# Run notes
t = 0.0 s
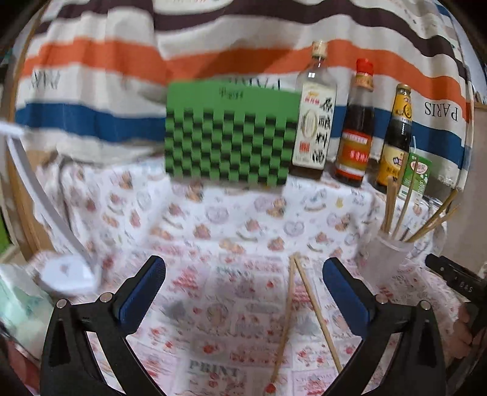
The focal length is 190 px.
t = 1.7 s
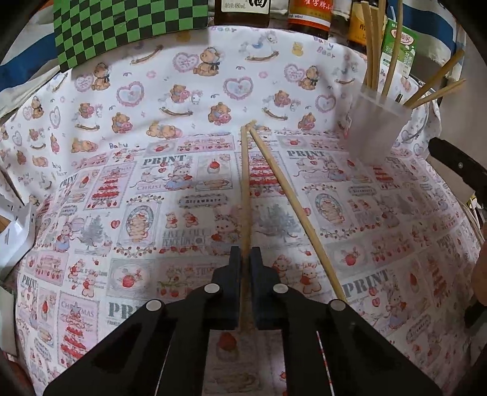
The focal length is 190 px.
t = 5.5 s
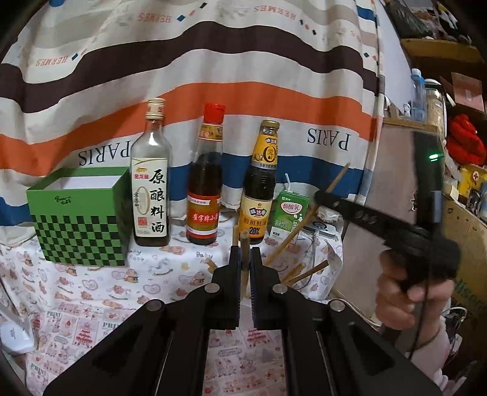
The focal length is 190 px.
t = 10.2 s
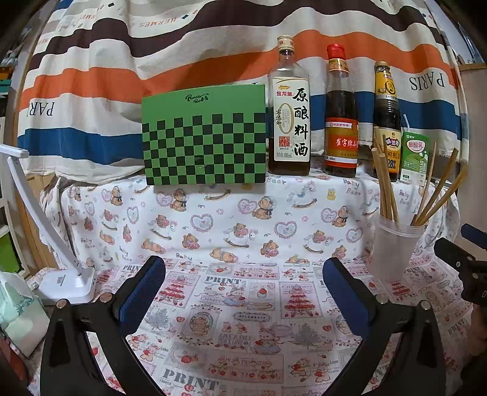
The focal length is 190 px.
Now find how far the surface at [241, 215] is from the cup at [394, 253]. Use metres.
0.251 m

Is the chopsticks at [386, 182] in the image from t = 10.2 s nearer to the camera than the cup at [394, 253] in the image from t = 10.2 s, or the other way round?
the chopsticks

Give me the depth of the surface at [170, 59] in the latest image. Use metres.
0.239 m

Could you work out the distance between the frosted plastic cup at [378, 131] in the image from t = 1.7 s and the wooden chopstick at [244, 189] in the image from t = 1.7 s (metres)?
0.188 m

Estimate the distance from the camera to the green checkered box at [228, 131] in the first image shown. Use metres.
0.224 m

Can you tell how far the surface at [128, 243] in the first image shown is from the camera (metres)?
0.315 m

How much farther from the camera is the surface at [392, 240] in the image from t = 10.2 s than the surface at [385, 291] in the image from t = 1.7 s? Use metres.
0.096 m

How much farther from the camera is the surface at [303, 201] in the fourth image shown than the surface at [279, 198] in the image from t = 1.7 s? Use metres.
0.104 m

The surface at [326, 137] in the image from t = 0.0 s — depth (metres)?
0.273 m

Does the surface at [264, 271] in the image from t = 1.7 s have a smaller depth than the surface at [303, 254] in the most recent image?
yes

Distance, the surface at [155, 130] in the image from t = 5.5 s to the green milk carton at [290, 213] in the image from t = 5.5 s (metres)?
0.308 m

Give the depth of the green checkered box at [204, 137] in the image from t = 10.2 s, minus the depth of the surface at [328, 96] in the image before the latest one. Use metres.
-0.096 m

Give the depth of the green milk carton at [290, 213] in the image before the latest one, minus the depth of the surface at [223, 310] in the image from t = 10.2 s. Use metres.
0.188 m

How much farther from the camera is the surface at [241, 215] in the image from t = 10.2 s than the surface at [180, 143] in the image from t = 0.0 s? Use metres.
0.054 m

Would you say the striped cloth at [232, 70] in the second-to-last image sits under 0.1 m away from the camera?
no

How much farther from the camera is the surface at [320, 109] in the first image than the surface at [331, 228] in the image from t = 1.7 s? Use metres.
0.103 m

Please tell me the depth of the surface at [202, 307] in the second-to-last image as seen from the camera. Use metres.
0.067 m

